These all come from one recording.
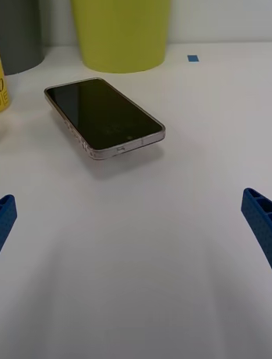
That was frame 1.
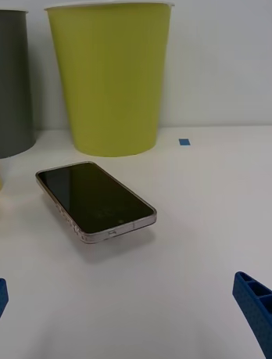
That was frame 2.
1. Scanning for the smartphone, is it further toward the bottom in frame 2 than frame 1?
yes
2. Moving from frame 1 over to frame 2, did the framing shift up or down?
up
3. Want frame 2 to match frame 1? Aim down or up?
down
